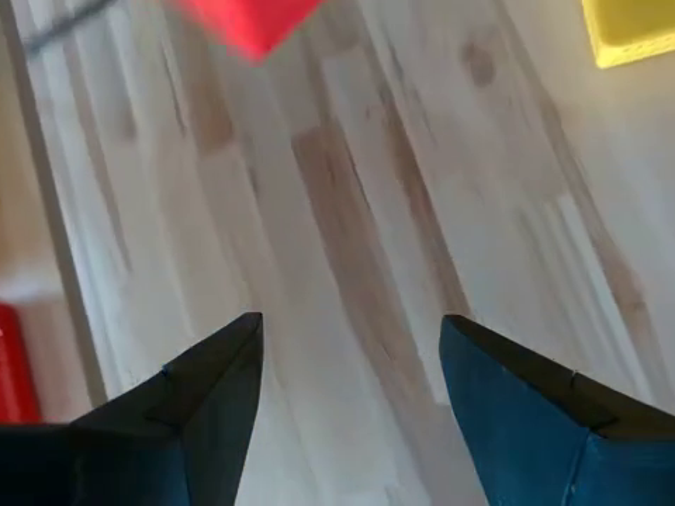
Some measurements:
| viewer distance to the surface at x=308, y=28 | 37.1 cm |
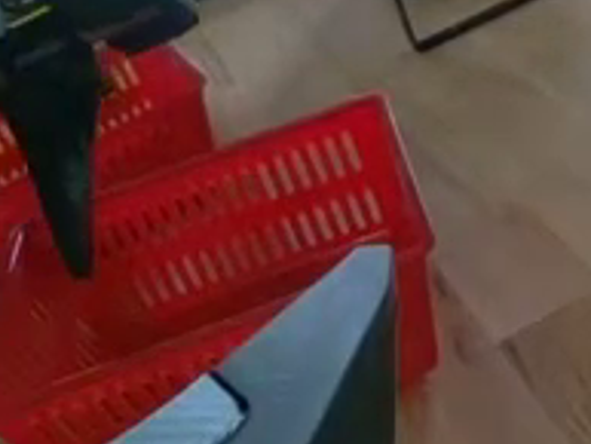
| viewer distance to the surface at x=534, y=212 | 39.1 cm |
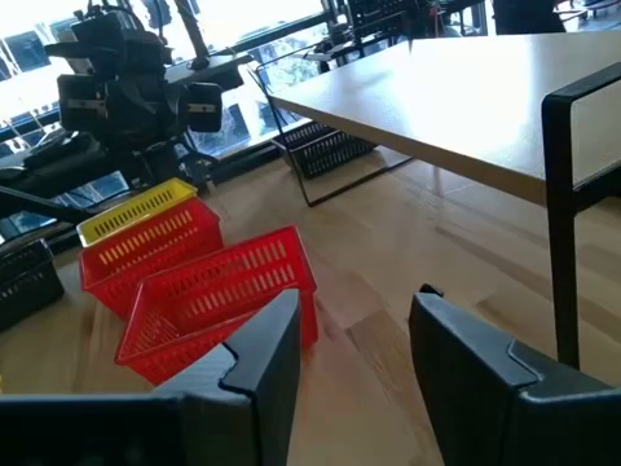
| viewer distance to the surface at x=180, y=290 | 38.7 cm |
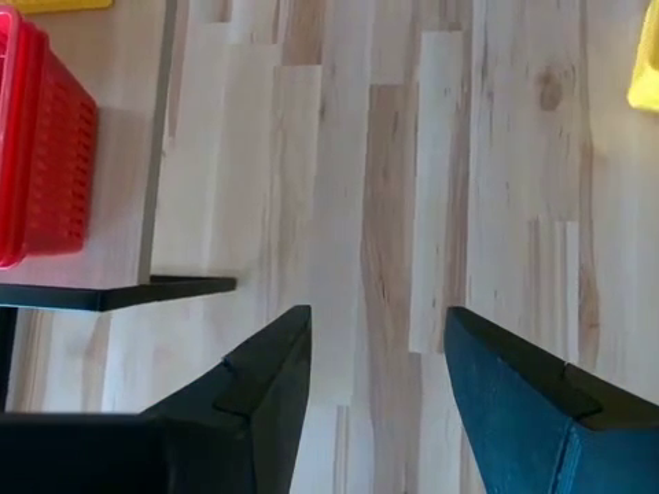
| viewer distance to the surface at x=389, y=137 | 38.5 cm |
